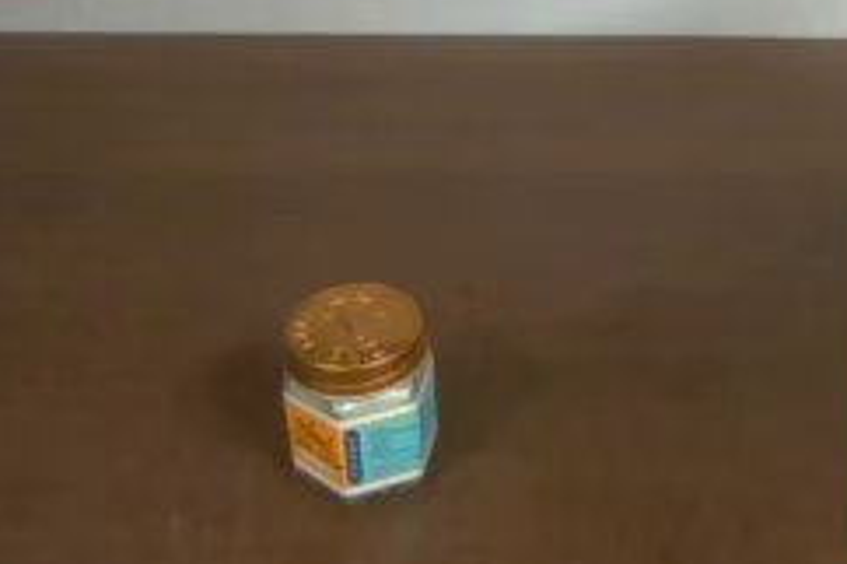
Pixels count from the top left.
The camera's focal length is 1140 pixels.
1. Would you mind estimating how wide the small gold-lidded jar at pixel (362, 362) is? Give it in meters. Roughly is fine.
approx. 0.04 m
